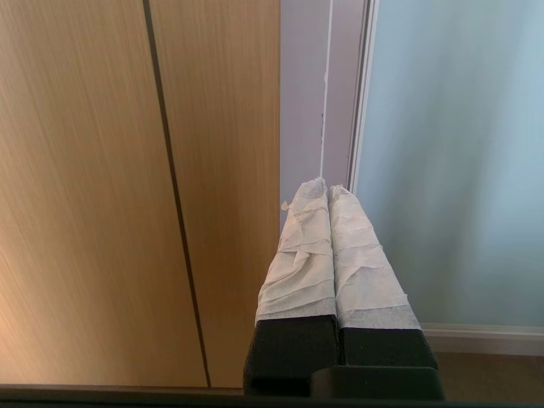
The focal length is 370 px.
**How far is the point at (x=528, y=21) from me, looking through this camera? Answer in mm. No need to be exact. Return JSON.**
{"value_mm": 484}

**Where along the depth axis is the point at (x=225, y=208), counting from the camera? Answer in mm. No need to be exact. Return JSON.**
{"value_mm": 547}

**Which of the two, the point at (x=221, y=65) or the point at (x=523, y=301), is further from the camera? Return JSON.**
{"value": "point at (x=523, y=301)"}

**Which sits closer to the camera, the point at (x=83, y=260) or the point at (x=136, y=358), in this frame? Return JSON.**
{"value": "point at (x=83, y=260)"}

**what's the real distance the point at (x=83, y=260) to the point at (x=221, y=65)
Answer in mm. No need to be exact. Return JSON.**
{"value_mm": 418}

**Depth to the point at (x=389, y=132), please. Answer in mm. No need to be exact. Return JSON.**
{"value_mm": 581}

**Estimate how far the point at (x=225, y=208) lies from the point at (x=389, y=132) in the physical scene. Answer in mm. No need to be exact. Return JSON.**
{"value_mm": 284}

